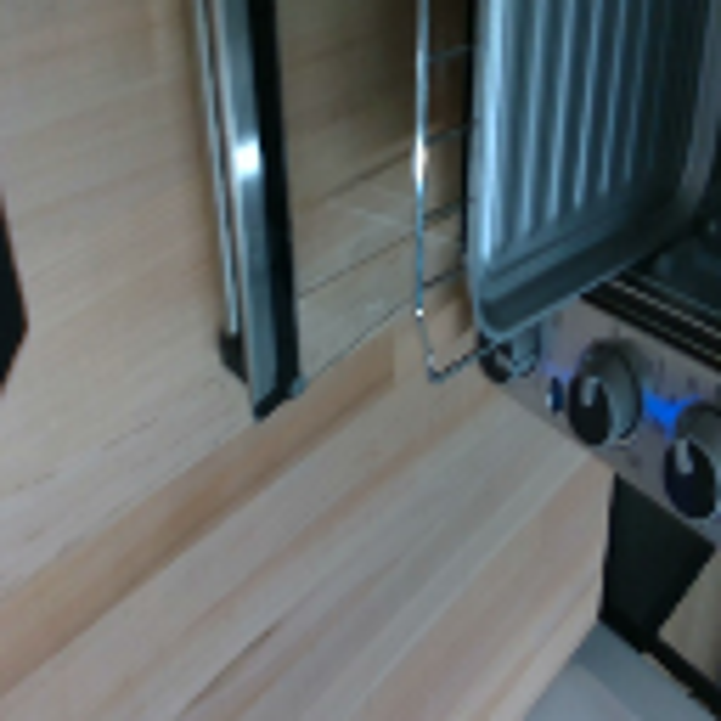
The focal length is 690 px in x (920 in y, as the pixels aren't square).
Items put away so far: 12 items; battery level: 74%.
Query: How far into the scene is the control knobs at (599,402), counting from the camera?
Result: 381mm
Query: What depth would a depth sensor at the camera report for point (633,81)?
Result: 364mm
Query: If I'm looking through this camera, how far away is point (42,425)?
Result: 311mm
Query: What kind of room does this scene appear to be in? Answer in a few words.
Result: A kitchen
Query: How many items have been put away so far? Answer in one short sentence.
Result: 12 items have been put away so far.
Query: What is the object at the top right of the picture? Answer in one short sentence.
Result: It is a grey metal tray with a ribbed surface.
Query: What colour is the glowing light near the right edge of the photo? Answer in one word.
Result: Blue
